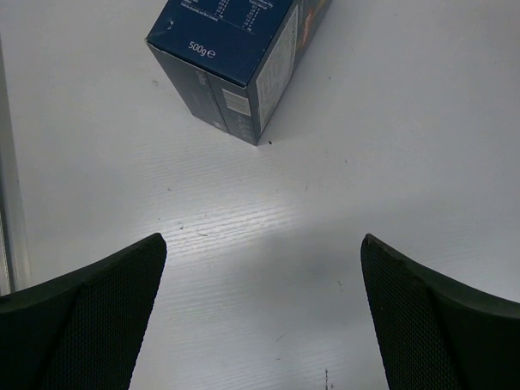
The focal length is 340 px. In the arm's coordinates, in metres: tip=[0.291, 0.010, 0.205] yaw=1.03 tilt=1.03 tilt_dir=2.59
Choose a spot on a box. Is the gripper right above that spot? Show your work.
Box: pixel (229, 48)
Spot straight below the gripper: (265, 246)
Error right in the image ≈ -0.024 m
Error up in the image ≈ 0.125 m
Image right, in the arm's axes = (cos(yaw), sin(yaw)) = (cos(1.03), sin(1.03)) = (0.515, 0.857)
Image up, in the arm's axes = (-sin(yaw), cos(yaw)) = (-0.857, 0.515)
Move = error right × image right + error up × image up = -0.024 × (0.515, 0.857) + 0.125 × (-0.857, 0.515) = (-0.119, 0.044) m
Goal = tip + move = (0.291, 0.010) + (-0.119, 0.044) = (0.172, 0.054) m
Length of the move = √((-0.119)² + 0.044²) = 0.127 m
Lined up (within 0.02 m)? 0.127 ≥ 0.02, so no
